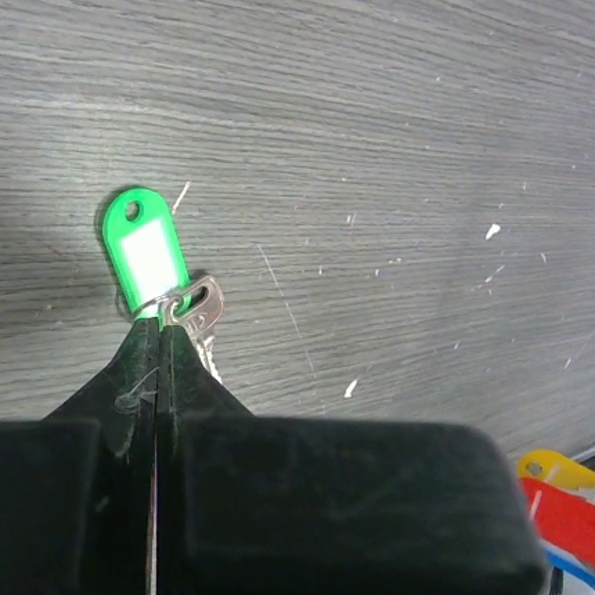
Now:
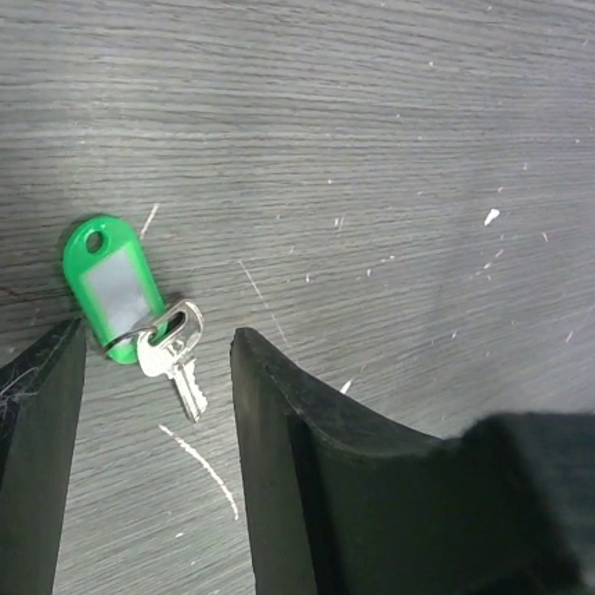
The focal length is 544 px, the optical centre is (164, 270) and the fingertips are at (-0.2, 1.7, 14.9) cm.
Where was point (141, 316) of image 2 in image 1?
[169, 287]
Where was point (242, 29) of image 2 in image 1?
[272, 31]
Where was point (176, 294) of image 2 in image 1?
[200, 270]
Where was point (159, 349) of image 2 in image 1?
[183, 321]
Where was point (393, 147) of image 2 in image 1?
[402, 153]
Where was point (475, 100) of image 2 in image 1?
[478, 117]
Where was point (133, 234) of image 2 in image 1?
[166, 208]
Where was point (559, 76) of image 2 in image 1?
[556, 103]
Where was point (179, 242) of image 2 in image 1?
[206, 221]
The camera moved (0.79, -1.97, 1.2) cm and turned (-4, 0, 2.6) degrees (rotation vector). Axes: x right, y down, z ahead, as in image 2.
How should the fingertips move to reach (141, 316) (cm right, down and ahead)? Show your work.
Match in image 1: (169, 287)
Lens distortion: small
Without the rotation = (169, 287) rotated by (4, 0, -2.6) degrees = (169, 249)
Disparity in y = 249 − 316 = -67 px
Pixels from centre = 249 − 270 = -21 px
Depth = (focal length × move down − pixels from centre × move ahead) ÷ disparity = (544 × (-1.97) − (-21) × 1.2) ÷ (-67) = (-1071.68 − (-25.2)) ÷ (-67) = -1046.48 ÷ (-67) = 15.6 cm
Right of the camera = (x − centre x) × depth ÷ focal length = (141 − 164) × 15.6 ÷ 544 = -0.7 cm
Down from the camera = (y − centre y) × depth ÷ focal length = (316 − 270) × 15.6 ÷ 544 = 1.3 cm
From the fingertips = (right, down, depth) − fingertips = (-0.7, 1.3, 15.6) − (-0.2, 1.7, 14.9) = (-0.5, -0.4, 0.7) cm
Would the fingertips close on that exact spot? maybe
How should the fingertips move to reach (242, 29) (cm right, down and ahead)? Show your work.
Match in image 1: (272, 31)
Lens distortion: small
Without the rotation = (272, 31) rotated by (4, 0, -2.6) degrees = (264, -21)
Disparity in y = -21 − 29 = -50 px
Pixels from centre = -21 − 270 = -291 px
Depth = (focal length × move down − pixels from centre × move ahead) ÷ disparity = (544 × (-1.97) − (-291) × 1.2) ÷ (-50) = (-1071.68 − (-349.2)) ÷ (-50) = -722.48 ÷ (-50) = 14.4 cm
Right of the camera = (x − centre x) × depth ÷ focal length = (242 − 164) × 14.4 ÷ 544 = 2.1 cm
Down from the camera = (y − centre y) × depth ÷ focal length = (29 − 270) × 14.4 ÷ 544 = -6.4 cm
From the fingertips = (right, down, depth) − fingertips = (2.1, -6.4, 14.4) − (-0.2, 1.7, 14.9) = (2.3, -8.1, -0.5) cm
Would the fingertips close on that exact spot? no
